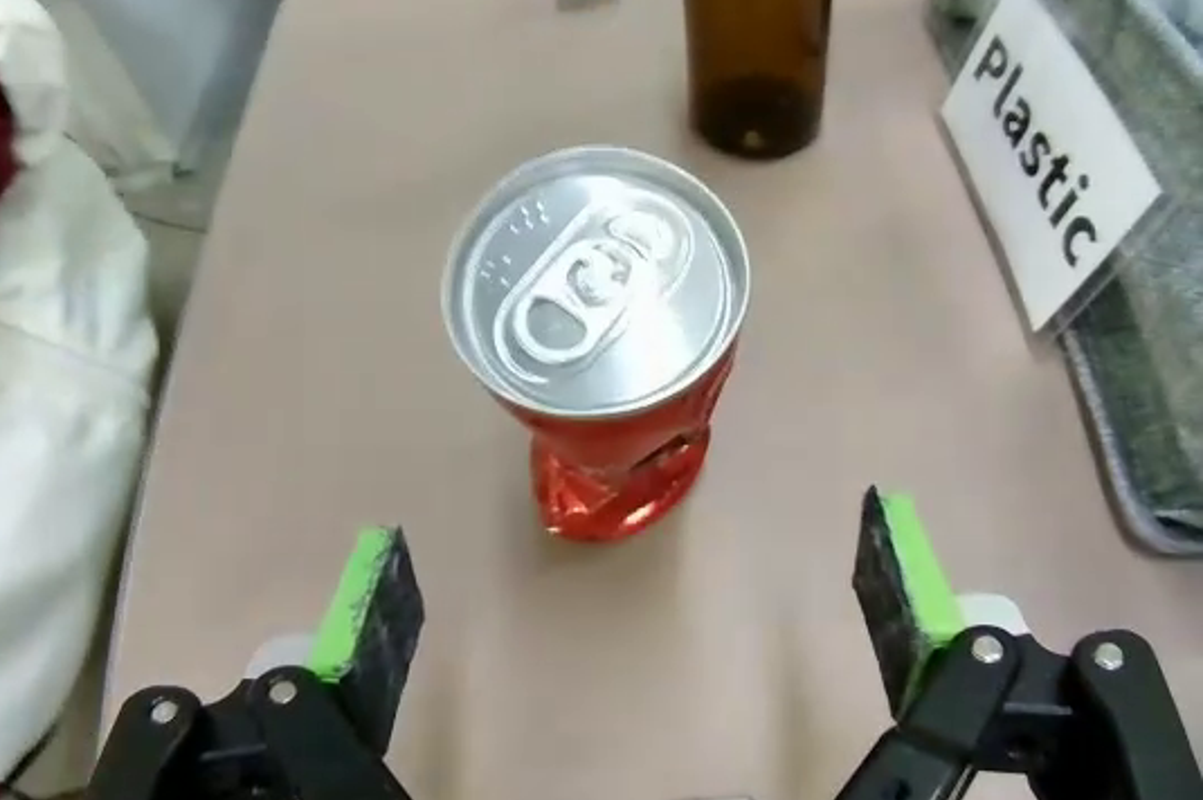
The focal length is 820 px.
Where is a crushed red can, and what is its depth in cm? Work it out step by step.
Location: (597, 273)
Opposite edges: (493, 392), (748, 263)
Span in pixels = √((748 − 493)² + (392 − 263)²) = 286 px
Real span ≈ 4.7 cm
Depth = focal length × real span / span in pixels = 820 × 4.7 / 286 = 13.5 cm
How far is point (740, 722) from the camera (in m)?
0.191
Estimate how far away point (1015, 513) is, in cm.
20.2
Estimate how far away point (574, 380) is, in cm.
12.6
